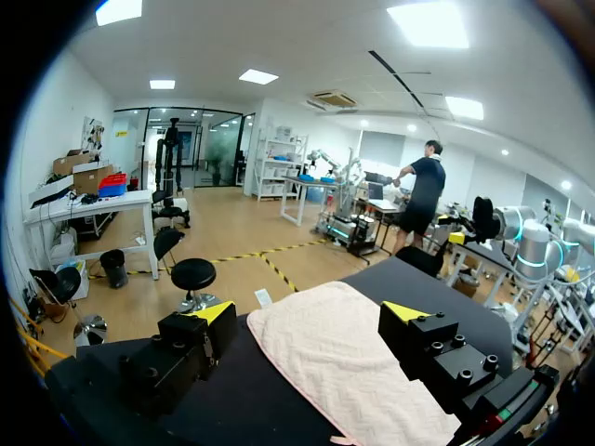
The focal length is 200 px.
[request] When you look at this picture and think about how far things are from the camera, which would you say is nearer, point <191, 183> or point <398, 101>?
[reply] Point <398, 101>.
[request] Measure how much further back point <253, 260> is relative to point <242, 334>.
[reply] 1.51m.
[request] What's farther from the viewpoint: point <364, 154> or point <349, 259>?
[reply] Point <364, 154>.
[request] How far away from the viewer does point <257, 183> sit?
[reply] 3.60m.
